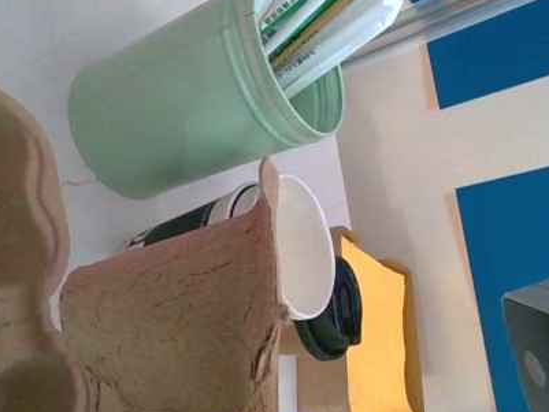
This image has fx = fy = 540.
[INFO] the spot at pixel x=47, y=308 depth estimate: 23 centimetres
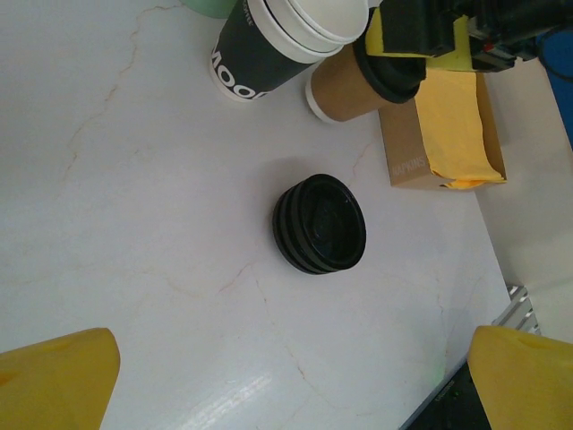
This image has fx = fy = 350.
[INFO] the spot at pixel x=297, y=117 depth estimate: 38 centimetres
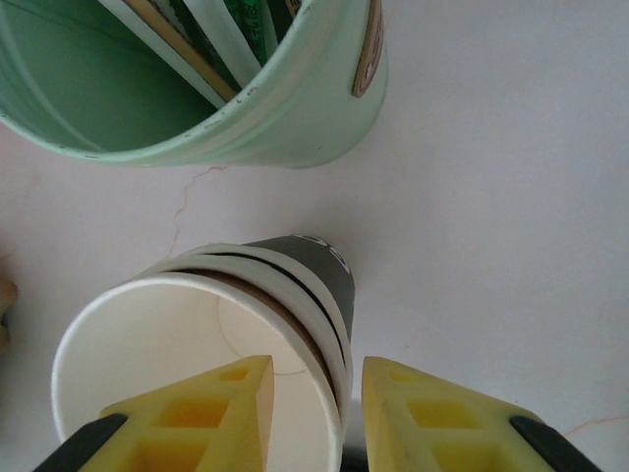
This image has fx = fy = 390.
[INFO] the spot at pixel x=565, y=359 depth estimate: 22 centimetres
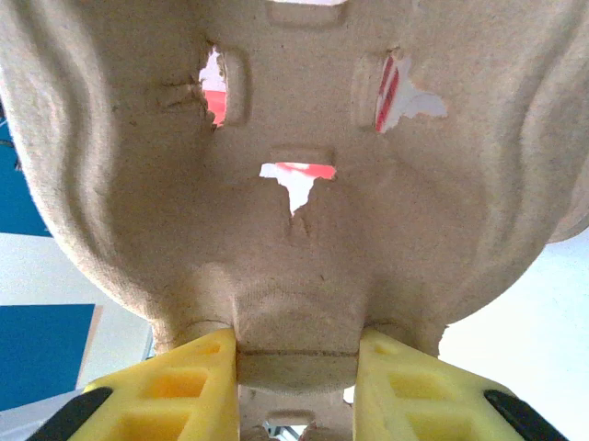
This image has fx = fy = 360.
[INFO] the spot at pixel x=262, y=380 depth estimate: 9 centimetres
